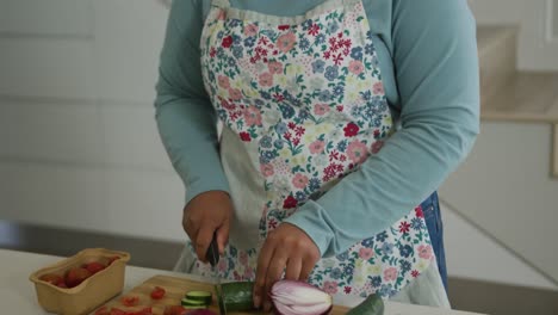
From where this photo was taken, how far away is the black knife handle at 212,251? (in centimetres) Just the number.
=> 227.3
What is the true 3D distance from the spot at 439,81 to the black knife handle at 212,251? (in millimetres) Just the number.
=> 518
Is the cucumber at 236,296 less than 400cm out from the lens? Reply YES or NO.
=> YES
